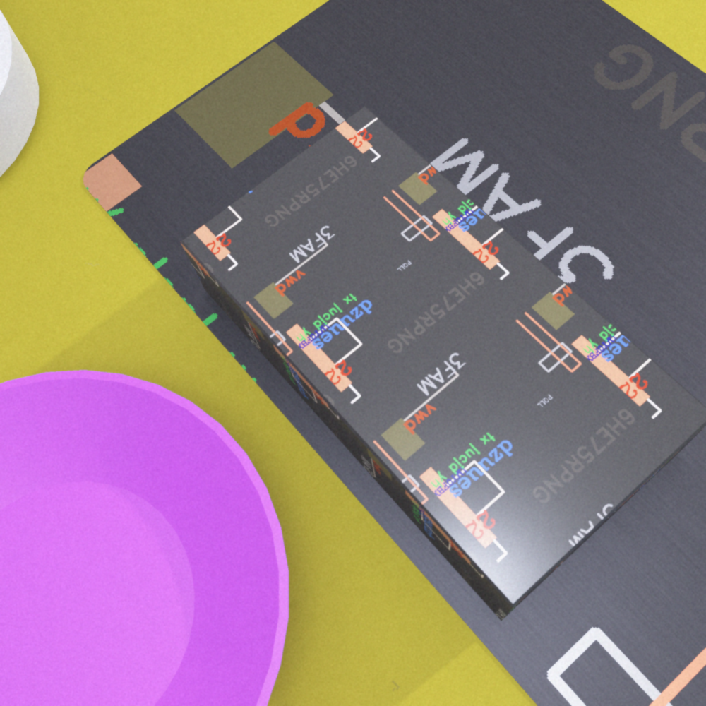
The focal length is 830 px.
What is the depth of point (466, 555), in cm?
24.4
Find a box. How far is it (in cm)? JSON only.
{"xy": [443, 355], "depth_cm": 26.9}
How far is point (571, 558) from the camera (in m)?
0.278
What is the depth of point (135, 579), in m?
0.283
